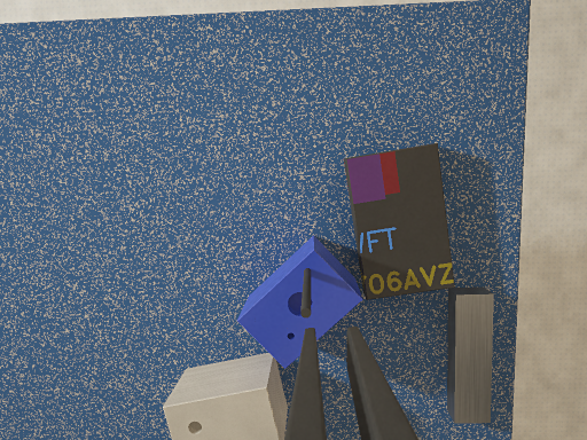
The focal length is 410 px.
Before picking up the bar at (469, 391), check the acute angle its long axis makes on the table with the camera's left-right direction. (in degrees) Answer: 88 degrees
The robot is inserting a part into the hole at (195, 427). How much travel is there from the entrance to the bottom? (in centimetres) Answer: 0.4 centimetres
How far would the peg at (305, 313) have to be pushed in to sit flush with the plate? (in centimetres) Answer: 6.9 centimetres
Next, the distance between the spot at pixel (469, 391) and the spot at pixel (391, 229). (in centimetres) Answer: 12.5 centimetres
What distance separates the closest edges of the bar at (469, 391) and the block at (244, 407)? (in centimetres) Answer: 11.6 centimetres
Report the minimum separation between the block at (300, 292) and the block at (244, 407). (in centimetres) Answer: 1.6 centimetres
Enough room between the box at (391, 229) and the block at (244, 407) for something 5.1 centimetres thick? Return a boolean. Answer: true
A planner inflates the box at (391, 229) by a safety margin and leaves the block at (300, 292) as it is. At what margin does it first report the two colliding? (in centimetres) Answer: 0.4 centimetres
